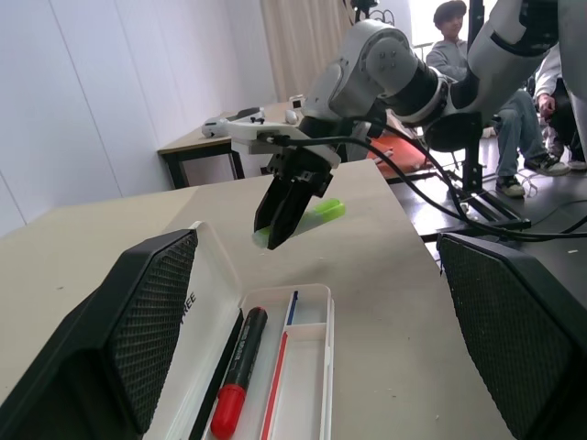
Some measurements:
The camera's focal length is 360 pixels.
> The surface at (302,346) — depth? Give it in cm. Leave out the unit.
28.4
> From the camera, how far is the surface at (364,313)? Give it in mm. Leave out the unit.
305
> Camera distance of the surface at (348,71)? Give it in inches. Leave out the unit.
12.7
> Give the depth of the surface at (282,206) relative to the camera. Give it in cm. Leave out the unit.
34.4
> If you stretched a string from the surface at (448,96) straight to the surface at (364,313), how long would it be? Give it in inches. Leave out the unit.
10.0
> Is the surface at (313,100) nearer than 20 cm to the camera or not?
Nope
